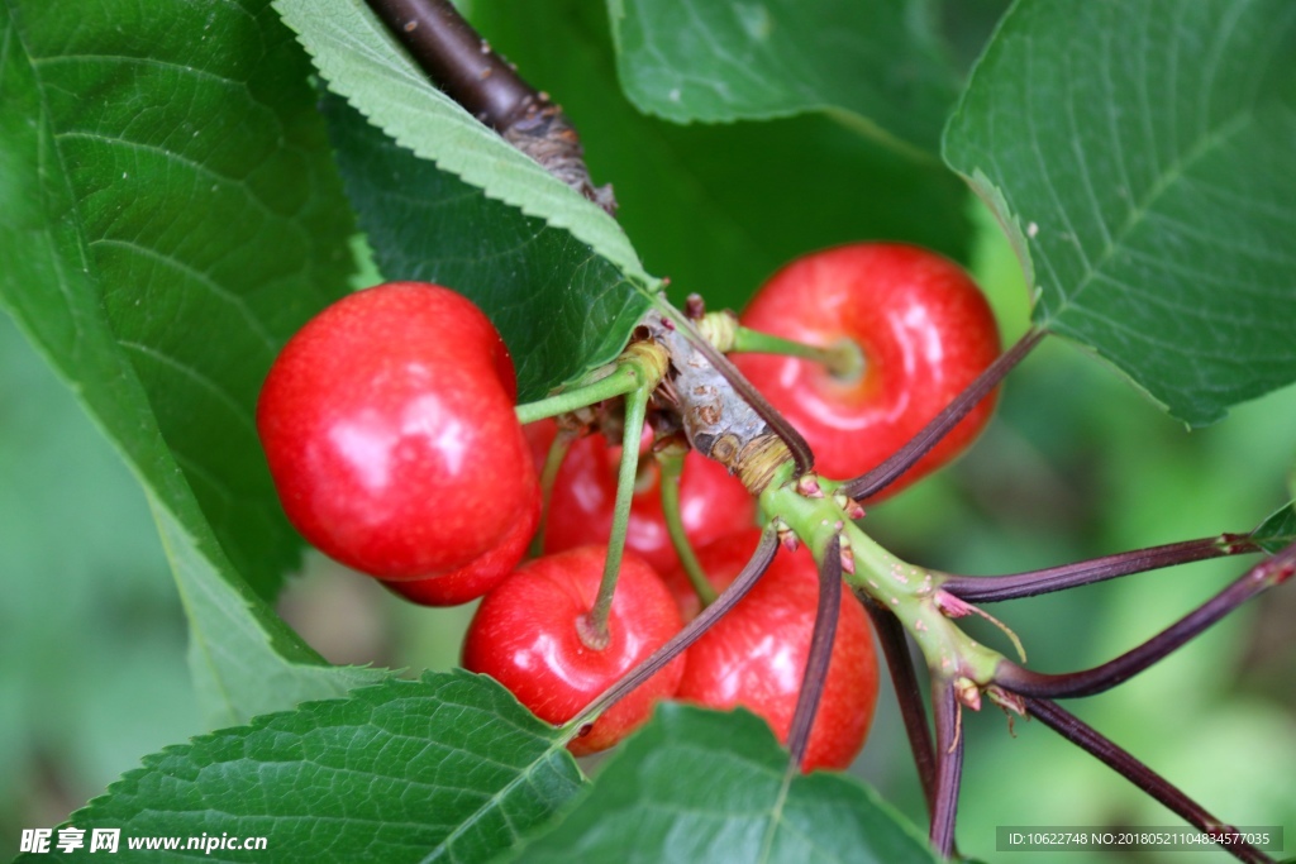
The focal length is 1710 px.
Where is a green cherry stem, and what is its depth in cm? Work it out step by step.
Pixel: (618, 519)
Edges: (592, 648), (647, 383)
Span in pixels = sqrt((647 - 592)^2 + (648 - 383)^2) = 271 px
Real span: about 2.1 cm
Depth = focal length * real span / span in pixels = 1710 * 2.1 / 271 = 13.3 cm
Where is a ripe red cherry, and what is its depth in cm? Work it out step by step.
Pixel: (399, 435)
Edges: (344, 299), (482, 591)
Span in pixels = sqrt((482 - 344)^2 + (591 - 299)^2) = 323 px
Real span: about 2.2 cm
Depth = focal length * real span / span in pixels = 1710 * 2.2 / 323 = 11.6 cm
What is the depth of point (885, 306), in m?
0.160
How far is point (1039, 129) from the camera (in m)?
0.152
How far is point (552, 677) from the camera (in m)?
0.134
